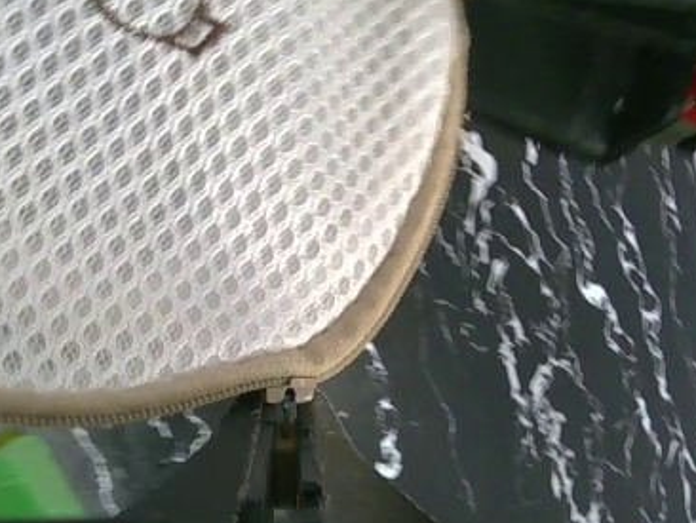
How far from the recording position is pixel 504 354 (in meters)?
0.43

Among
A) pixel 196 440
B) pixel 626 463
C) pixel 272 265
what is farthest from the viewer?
pixel 626 463

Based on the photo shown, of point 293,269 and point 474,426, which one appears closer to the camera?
point 293,269

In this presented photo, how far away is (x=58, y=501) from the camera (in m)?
0.25

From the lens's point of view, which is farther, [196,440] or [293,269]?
[196,440]

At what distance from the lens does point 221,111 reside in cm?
12.9

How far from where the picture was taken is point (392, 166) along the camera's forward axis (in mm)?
150

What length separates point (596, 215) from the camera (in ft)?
1.66

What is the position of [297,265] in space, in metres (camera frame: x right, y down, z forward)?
(-0.009, 0.001, 0.132)

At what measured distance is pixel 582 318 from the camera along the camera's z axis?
1.608ft

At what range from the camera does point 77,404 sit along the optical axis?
0.11 m

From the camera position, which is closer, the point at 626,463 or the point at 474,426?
the point at 474,426

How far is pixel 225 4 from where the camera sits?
0.13 meters

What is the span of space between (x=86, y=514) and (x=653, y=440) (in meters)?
0.43

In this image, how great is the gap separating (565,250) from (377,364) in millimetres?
177

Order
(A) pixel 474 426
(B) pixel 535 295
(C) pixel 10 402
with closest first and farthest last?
(C) pixel 10 402 < (A) pixel 474 426 < (B) pixel 535 295

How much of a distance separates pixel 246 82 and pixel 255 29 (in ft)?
0.04

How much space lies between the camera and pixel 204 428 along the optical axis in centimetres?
29.9

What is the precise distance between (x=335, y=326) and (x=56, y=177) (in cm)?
5.4

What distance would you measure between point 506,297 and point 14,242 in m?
0.36

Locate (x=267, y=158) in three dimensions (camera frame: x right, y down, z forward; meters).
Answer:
(-0.015, -0.018, 0.134)

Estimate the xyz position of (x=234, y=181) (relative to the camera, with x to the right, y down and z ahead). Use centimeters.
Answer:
(-2.0, -1.4, 12.8)
